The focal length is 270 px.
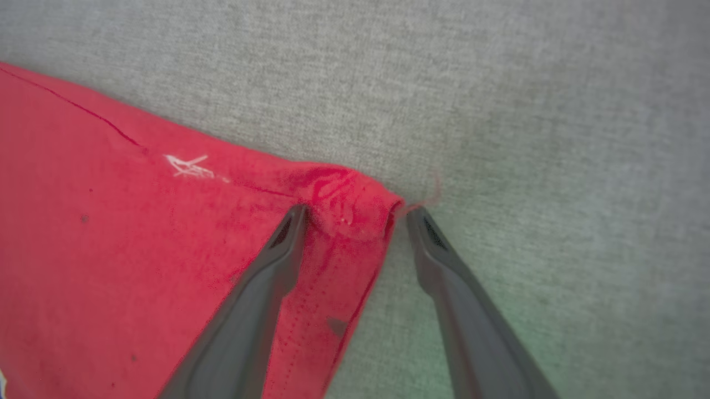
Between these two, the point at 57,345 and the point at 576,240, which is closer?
the point at 576,240

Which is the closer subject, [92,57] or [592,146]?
[592,146]

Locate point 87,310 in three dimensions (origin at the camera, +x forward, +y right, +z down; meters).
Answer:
(0.108, -0.112, 0.049)

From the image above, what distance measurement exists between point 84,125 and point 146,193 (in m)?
0.043

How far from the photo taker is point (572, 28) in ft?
0.296

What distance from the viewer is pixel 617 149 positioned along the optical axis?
87 millimetres

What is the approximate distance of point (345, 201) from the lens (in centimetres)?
9.4

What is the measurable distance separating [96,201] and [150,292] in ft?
0.143

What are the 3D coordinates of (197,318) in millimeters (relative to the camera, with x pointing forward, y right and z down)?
(101, -59, 47)

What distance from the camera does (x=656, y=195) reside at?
8.5 centimetres

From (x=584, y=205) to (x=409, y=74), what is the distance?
0.074 metres

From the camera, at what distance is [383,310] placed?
96 mm

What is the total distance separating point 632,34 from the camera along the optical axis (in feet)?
0.288

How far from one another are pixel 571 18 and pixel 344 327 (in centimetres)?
13.5

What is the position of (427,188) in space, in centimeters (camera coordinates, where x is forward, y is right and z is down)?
(9.4, 2.6, -0.3)

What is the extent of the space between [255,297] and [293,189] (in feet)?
0.135

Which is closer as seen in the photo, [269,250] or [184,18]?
[269,250]

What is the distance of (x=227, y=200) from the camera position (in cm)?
10.2

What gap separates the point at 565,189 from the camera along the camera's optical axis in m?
0.089

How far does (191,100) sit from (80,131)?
2.05 inches

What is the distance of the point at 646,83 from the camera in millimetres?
87
